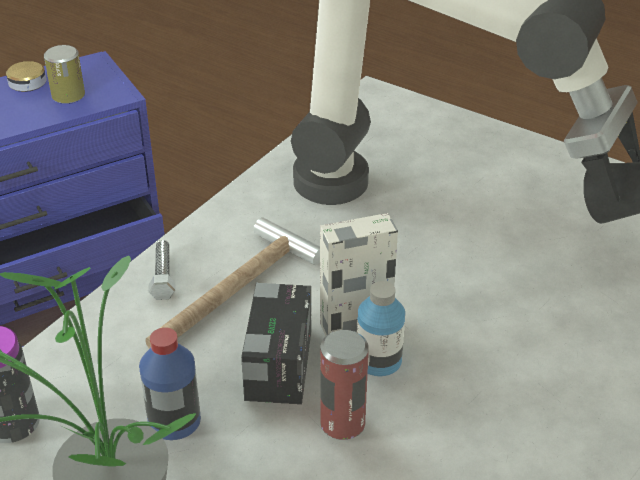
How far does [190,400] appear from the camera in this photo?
3.818 ft

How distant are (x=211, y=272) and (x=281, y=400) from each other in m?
0.263

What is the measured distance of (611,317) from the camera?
1350 millimetres

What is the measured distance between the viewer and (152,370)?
3.706ft

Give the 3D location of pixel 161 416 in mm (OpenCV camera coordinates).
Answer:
(-181, 201, 1163)

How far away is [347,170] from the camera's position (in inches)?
60.54

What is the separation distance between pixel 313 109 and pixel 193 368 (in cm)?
48.6

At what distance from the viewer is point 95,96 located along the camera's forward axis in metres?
2.287

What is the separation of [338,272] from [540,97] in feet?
7.838

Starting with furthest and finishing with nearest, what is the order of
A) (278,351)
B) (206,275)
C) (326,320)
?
1. (206,275)
2. (326,320)
3. (278,351)

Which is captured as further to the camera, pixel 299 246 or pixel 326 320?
pixel 299 246

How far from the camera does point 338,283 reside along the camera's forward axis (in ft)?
4.118

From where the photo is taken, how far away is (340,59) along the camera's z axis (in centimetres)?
140.1

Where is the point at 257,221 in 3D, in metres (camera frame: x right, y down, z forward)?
(-0.090, -0.027, 1.467)

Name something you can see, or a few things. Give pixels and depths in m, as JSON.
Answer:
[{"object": "can", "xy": [343, 384], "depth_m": 1.124}, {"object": "box", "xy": [277, 343], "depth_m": 1.204}]

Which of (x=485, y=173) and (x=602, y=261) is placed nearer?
(x=602, y=261)

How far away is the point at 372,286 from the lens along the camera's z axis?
3.997 feet

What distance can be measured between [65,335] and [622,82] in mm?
3096
